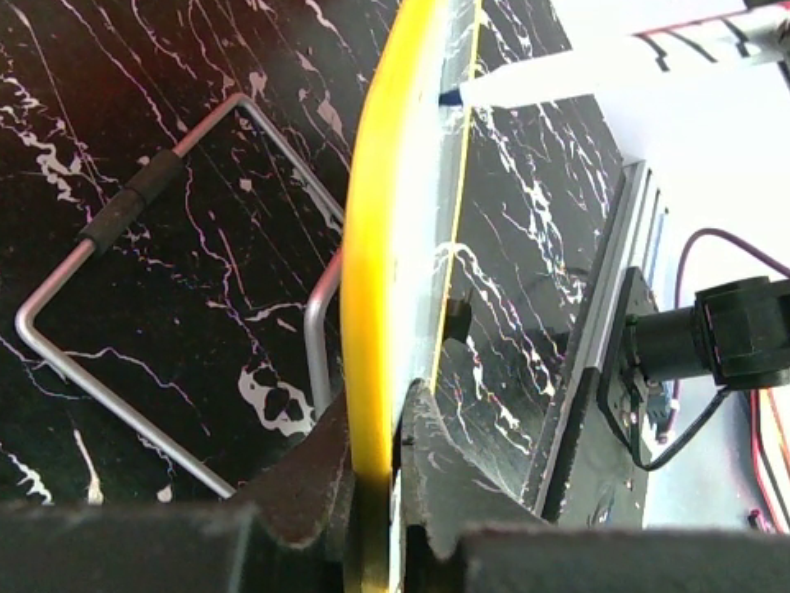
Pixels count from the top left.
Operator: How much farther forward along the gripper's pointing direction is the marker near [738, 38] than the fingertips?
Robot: approx. 32 millimeters
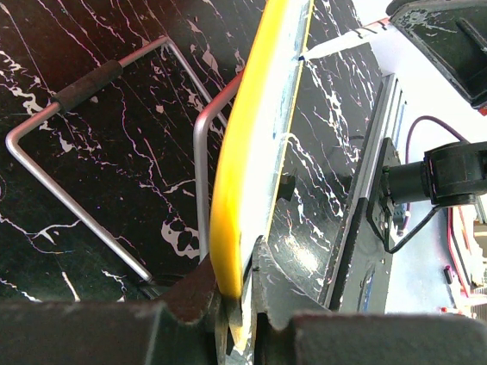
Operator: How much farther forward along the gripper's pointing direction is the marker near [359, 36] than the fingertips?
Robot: approx. 142 millimeters
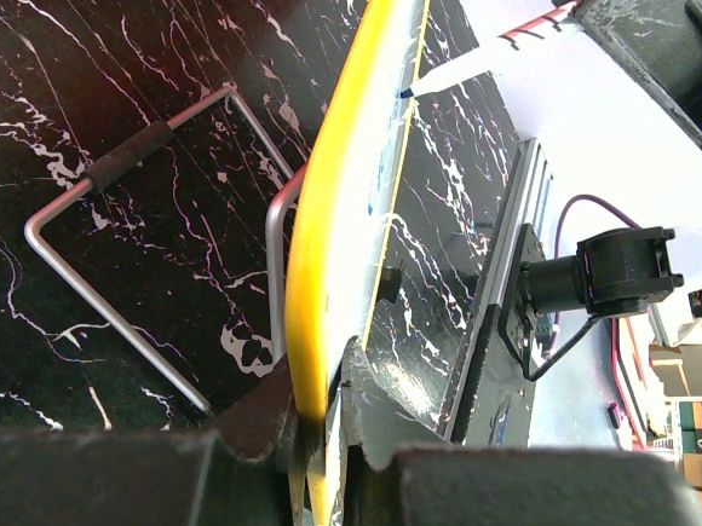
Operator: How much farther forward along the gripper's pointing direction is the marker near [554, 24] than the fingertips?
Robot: approx. 93 millimeters
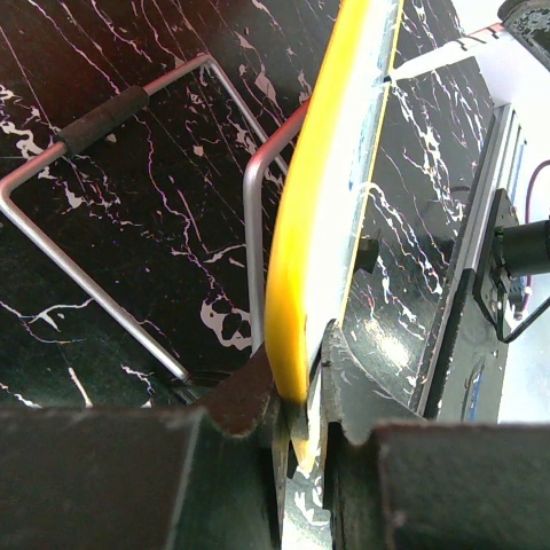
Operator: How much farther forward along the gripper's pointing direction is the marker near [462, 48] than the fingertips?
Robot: approx. 147 millimeters
